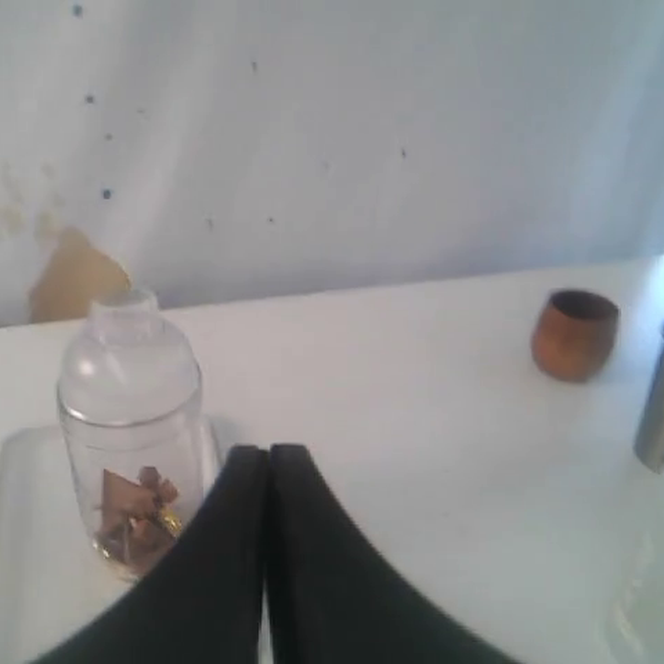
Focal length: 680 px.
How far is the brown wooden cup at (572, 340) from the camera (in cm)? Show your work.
Physical span ~ 9.3 cm
Edges: (560, 379), (589, 292)
Span in the image = sqrt((589 - 560)**2 + (379 - 292)**2) = 92 px
Depth = focal length * physical span / span in the image = 680 * 9.3 / 92 = 68.7 cm
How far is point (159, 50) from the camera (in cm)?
68.5
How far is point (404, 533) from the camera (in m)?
0.515
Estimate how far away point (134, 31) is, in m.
0.671
